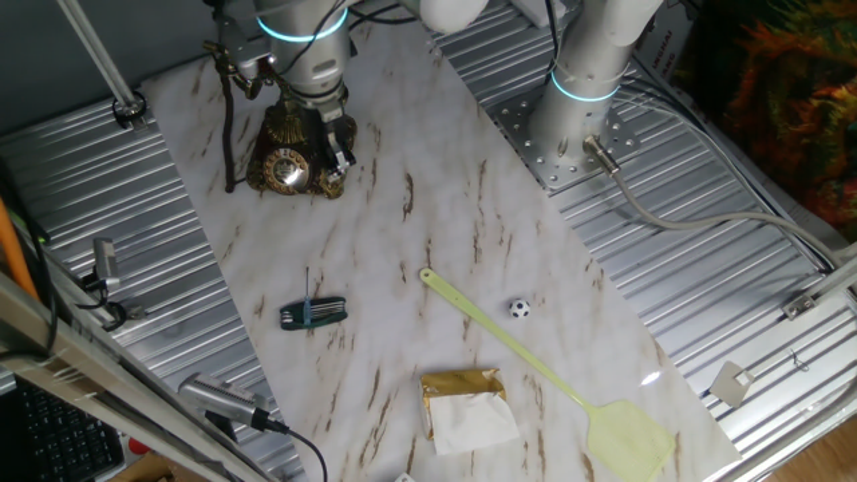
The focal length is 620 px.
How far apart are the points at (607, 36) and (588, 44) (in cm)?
3.7
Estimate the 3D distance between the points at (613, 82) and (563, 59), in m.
0.098
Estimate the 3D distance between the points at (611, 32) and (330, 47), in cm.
47.3
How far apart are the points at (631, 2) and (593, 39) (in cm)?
9.7
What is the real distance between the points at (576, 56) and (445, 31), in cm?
43.8
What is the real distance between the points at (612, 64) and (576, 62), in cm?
5.8
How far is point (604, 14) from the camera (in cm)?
91.4
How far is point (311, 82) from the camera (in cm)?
73.2
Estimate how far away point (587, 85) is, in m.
1.054
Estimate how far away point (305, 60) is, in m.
0.702
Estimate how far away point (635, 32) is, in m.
0.967
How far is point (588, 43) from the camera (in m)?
0.984
